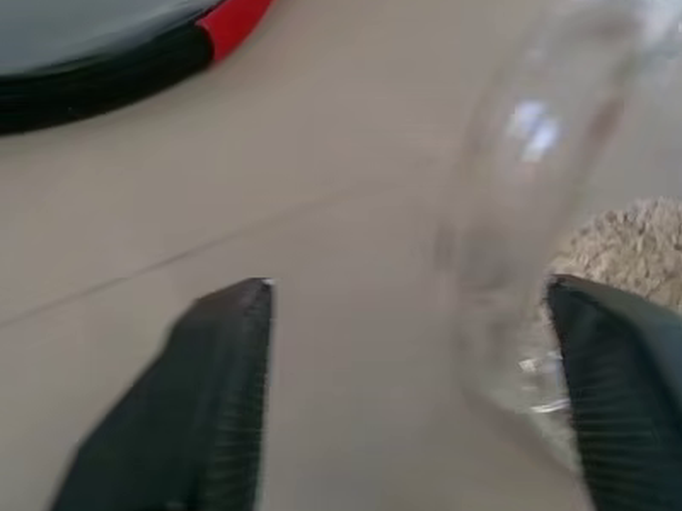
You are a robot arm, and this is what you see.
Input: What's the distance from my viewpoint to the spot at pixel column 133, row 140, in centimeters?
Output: That's 19.2 cm.
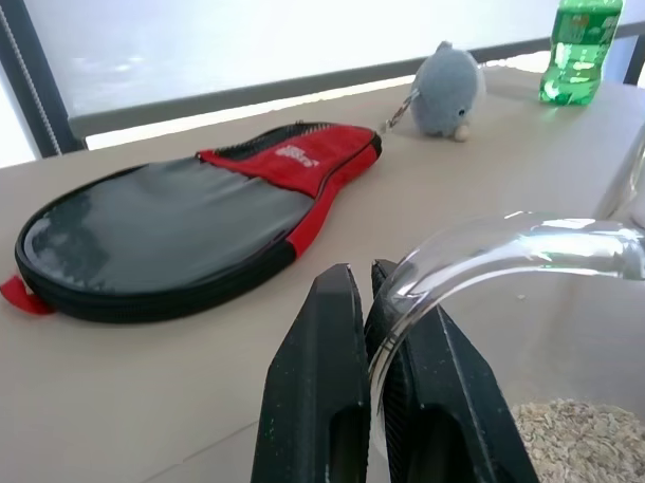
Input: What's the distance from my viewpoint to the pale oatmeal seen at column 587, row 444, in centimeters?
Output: That's 13.4 cm.
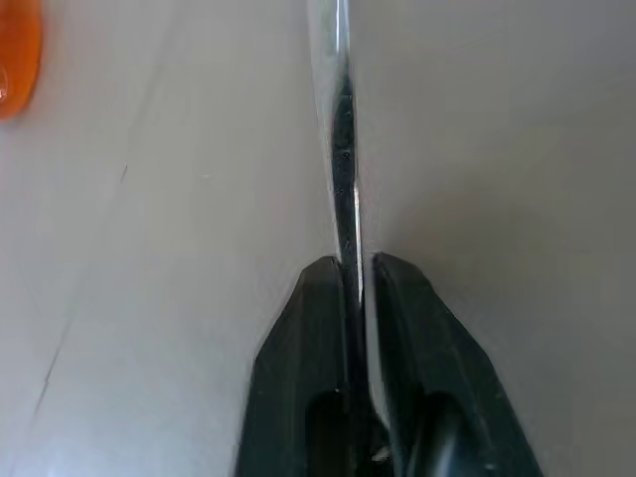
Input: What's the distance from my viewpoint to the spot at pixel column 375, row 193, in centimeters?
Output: That's 9.4 cm.
